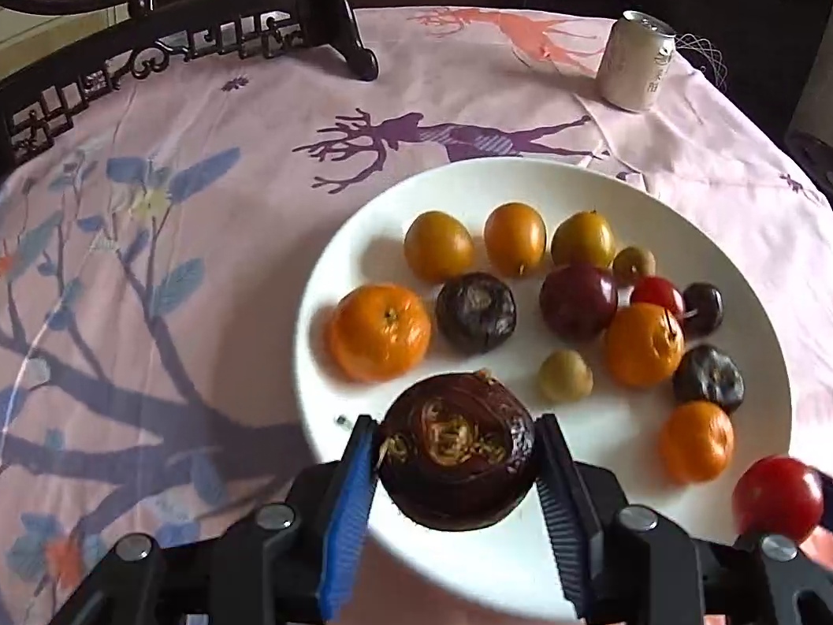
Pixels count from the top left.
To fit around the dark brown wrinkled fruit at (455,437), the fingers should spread 35 mm.
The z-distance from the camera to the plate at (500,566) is 172 mm.
